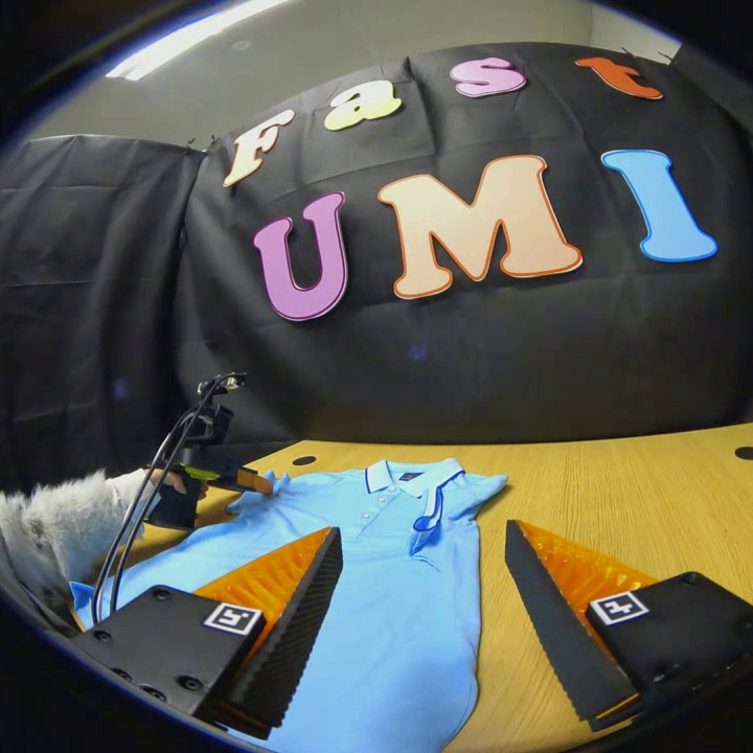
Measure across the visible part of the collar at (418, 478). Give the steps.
Real span ≈ 14.5 cm
Edge pixels: (366, 480), (453, 477)
Apparent span = √((453 - 366)² + (480 - 477)²) = 87 px
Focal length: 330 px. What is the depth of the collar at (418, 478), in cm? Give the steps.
Depth = focal length × real span / apparent span = 330 × 14.5 / 87 = 55.0 cm
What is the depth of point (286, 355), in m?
0.767
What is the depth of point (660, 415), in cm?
52.1
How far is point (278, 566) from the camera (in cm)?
10.2
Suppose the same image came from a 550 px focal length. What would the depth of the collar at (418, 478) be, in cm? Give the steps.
Depth = focal length × real span / apparent span = 550 × 14.5 / 87 = 91.7 cm
